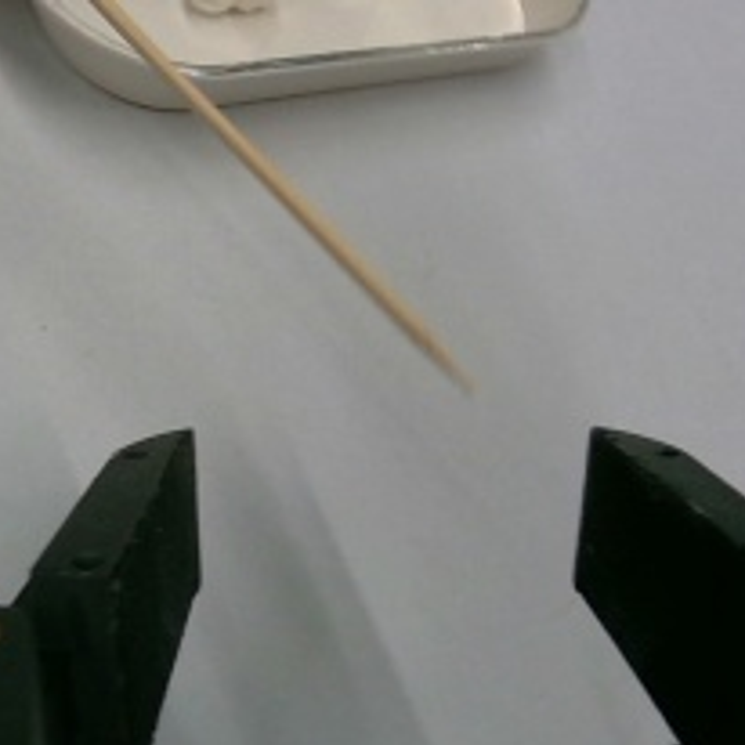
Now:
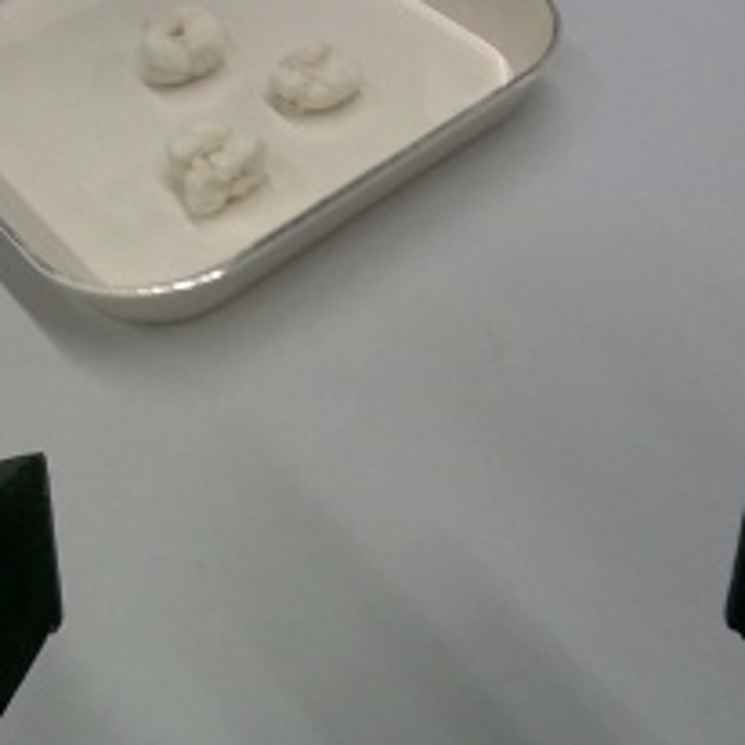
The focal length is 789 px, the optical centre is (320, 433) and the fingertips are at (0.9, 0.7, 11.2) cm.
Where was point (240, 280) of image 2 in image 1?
[219, 93]
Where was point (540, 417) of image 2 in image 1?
[441, 347]
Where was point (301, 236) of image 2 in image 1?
[294, 80]
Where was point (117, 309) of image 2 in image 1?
[84, 60]
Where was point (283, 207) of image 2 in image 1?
[280, 43]
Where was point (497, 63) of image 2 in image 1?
[514, 9]
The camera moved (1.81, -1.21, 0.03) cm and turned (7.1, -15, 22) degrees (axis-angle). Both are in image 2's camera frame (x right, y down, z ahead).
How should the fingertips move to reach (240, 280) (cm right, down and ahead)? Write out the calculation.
Same point in image 1: (219, 93)
Lens distortion: small
Without the rotation = (219, 93) rotated by (-7.1, 15, -22) degrees = (326, 227)
Disparity in x = 326 - 240 = 86 px
Pixels from centre = 326 - 320 = 6 px
Depth = (focal length * move right - pixels from centre * move ahead) / disparity = (789 * 1.81 - 6 * 0.03) / 86 = (1428.09 - 0.18) / 86 = 1427.91 / 86 = 16.6 cm
Right of the camera = (x - centre x) * depth / focal length = (240 - 320) * 16.6 / 789 = -1.7 cm
Down from the camera = (y - centre y) * depth / focal length = (280 - 433) * 16.6 / 789 = -3.2 cm
From the fingertips = (right, down, depth) - fingertips = (-1.7, -3.2, 16.6) - (0.9, 0.7, 11.2) = (-2.6, -3.9, 5.4) cm
If I closed now, would that point be between the fingertips? no
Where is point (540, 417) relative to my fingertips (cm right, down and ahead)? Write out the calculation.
Same point in image 1: (441, 347)
Lens distortion: small
Without the rotation = (441, 347) rotated by (-7.1, 15, -22) degrees = (633, 358)
Disparity in x = 633 - 540 = 93 px
Pixels from centre = 633 - 320 = 313 px
Depth = (focal length * move right - pixels from centre * move ahead) / disparity = (789 * 1.81 - 313 * 0.03) / 93 = (1428.09 - 9.39) / 93 = 1418.7 / 93 = 15.3 cm
Right of the camera = (x - centre x) * depth / focal length = (540 - 320) * 15.3 / 789 = 4.3 cm
Down from the camera = (y - centre y) * depth / focal length = (417 - 433) * 15.3 / 789 = -0.3 cm
From the fingertips = (right, down, depth) - fingertips = (4.3, -0.3, 15.3) - (0.9, 0.7, 11.2) = (3.4, -1.0, 4.1) cm
If I closed now, would that point be between the fingertips? no
